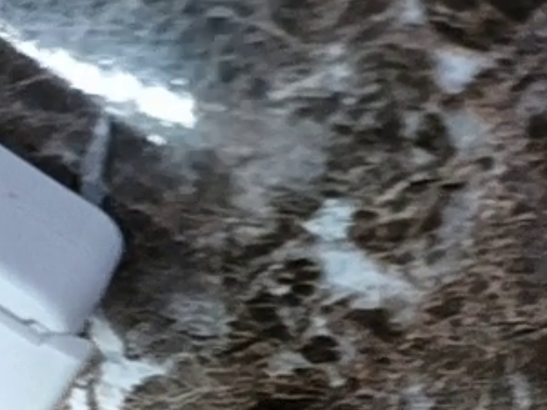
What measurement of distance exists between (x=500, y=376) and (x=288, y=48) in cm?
5.9

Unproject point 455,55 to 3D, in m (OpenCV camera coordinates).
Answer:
(0.020, -0.016, 0.065)

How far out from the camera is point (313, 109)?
0.071 metres

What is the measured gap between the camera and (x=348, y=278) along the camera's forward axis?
8.2 cm

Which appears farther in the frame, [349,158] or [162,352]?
[162,352]

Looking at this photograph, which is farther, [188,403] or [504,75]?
[188,403]

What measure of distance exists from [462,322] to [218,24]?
0.052 m

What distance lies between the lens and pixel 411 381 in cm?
9.1

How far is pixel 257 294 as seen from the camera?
8.6 centimetres

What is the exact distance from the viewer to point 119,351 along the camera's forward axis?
97mm

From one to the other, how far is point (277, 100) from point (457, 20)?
22 millimetres

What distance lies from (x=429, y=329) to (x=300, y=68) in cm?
4.2

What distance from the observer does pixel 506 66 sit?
0.212 ft

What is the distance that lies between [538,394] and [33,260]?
77 millimetres

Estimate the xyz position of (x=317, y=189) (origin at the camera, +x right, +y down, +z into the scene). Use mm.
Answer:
(5, -2, 76)

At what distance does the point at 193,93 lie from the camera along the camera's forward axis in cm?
7.2

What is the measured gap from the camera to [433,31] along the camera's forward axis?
64mm

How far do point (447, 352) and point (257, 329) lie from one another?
1.10 inches

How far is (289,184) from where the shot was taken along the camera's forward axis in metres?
0.076

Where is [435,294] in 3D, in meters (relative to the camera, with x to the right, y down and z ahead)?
(0.022, 0.012, 0.082)
